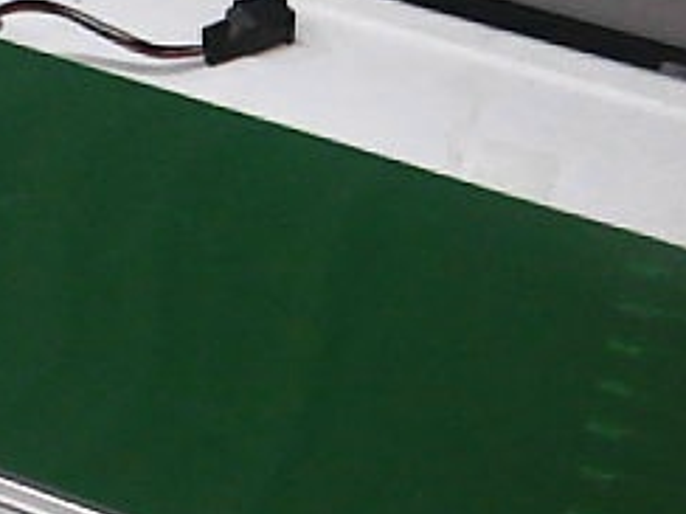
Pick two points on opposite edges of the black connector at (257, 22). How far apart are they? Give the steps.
True size: about 3.9 cm
Edge pixels: (204, 41), (292, 11)
Apparent size = sqrt((292 - 204)^2 + (41 - 11)^2) = 93 px
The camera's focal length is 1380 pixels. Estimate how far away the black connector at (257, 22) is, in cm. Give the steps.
Depth = focal length * true size / apparent size = 1380 * 3.9 / 93 = 57.9 cm
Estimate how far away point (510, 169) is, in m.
0.515
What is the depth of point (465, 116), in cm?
53.4
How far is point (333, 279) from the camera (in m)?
0.381
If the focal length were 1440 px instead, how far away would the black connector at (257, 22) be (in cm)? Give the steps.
Depth = focal length * true size / apparent size = 1440 * 3.9 / 93 = 60.4 cm
